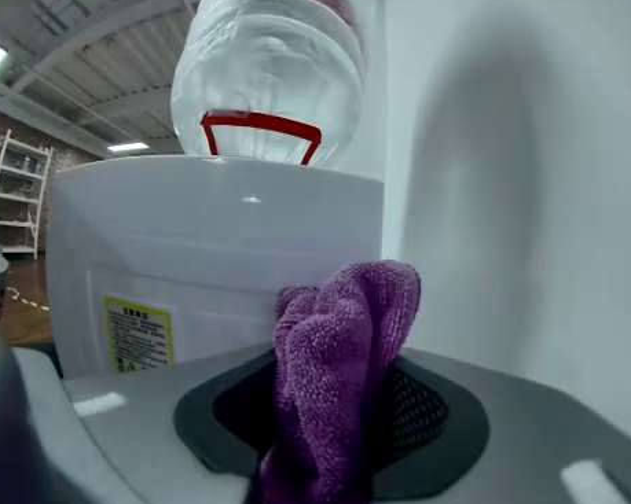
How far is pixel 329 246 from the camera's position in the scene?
12.5 centimetres

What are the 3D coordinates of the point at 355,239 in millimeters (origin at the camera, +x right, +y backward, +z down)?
(24, -125, -8)

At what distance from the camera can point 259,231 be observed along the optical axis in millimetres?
125

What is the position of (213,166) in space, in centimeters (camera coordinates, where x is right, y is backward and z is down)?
(-6.6, -12.3, -5.4)

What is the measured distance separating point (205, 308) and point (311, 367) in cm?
8.5

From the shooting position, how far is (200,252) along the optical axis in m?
0.127

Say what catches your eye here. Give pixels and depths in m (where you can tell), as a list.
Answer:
- cloth (338, 392): 0.067 m
- yellow label (140, 331)

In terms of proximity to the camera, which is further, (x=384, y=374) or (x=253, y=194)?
(x=253, y=194)

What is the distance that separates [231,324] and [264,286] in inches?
1.24

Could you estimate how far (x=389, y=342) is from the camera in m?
0.078

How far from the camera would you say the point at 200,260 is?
0.413ft

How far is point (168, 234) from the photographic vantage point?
0.119 meters

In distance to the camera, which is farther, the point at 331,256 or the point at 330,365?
the point at 331,256

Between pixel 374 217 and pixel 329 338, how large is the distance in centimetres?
8.3

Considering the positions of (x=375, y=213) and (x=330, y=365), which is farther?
(x=375, y=213)

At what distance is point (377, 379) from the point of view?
0.080 m

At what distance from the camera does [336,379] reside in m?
0.067
